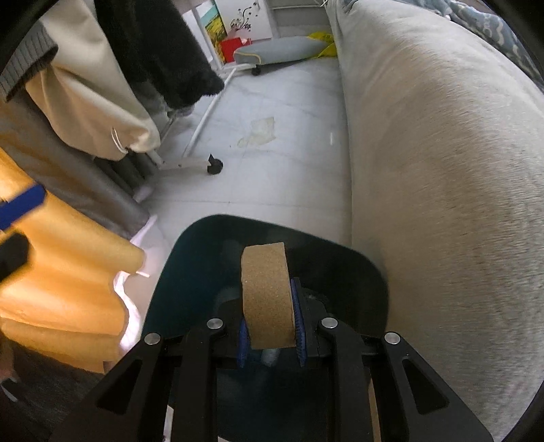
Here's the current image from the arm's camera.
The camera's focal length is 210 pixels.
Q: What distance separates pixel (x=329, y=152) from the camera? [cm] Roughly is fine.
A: 56 centimeters
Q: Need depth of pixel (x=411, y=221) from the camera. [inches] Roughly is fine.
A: 5 inches
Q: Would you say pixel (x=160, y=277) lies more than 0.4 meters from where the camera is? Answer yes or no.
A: No
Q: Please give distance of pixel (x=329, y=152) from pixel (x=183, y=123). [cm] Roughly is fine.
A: 62 centimeters
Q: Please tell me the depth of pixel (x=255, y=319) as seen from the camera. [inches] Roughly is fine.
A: 3 inches
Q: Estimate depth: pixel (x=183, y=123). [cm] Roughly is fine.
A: 75 centimeters
